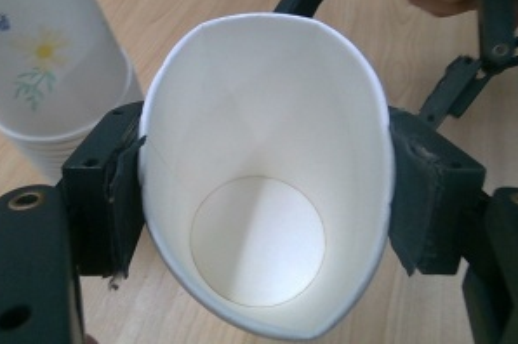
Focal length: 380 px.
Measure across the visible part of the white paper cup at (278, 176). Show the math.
Actual span ≈ 6.0 cm
Edges: (139, 176), (391, 176)
Span in pixels = 391 - 139 = 252 px
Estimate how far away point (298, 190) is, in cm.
13.9
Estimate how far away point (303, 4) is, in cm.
19.7
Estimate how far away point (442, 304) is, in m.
0.217
